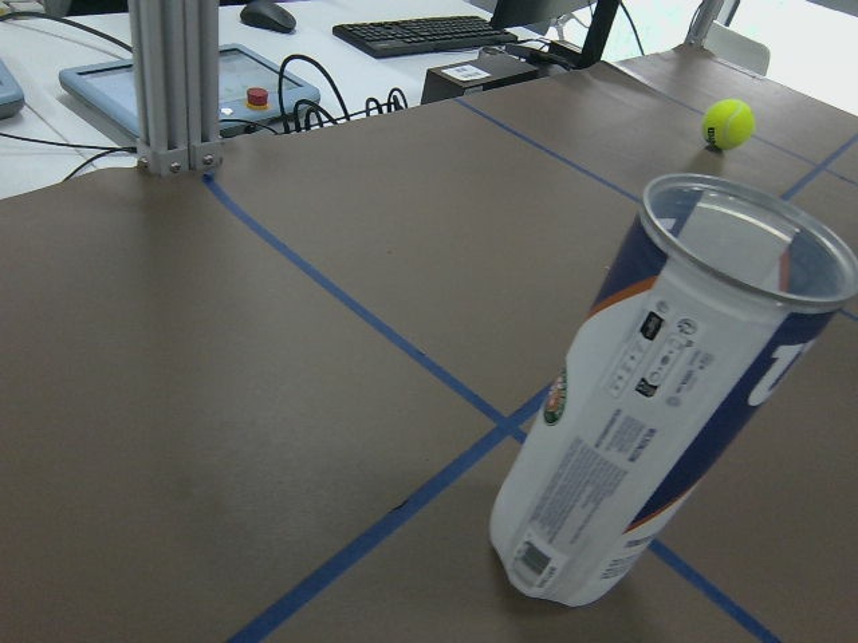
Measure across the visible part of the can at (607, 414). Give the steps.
True span ≈ 21.2 cm
Edge pixels: (496, 550), (782, 201)
Span in the image = sqrt((782 - 496)^2 + (550 - 201)^2) = 451 px
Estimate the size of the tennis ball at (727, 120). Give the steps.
True span ≈ 6.7 cm
Edge pixels: (727, 99), (727, 149)
Span in the image = 149 - 99 = 50 px
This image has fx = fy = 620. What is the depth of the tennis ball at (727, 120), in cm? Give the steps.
Depth = focal length * true span / span in the image = 620 * 6.7 / 50 = 83.1 cm
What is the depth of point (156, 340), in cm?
40.6
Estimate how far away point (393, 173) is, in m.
0.64
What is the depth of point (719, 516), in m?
0.39
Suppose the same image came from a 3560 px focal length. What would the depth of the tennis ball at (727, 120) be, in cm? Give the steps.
Depth = focal length * true span / span in the image = 3560 * 6.7 / 50 = 477.0 cm
